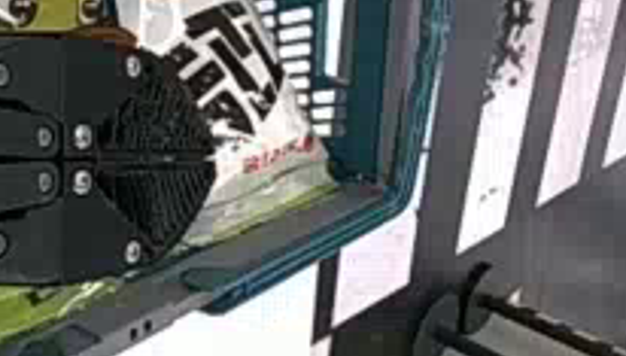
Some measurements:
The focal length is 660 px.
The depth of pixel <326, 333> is 2.0 meters.
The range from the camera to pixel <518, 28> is 2.4 meters.
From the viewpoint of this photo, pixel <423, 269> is 2.4 meters away.
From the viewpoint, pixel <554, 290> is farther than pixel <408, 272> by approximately 1.5 meters.
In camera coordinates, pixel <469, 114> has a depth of 2.3 meters.
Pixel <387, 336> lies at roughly 2.3 meters from the camera.
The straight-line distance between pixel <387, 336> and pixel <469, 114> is 0.8 meters.
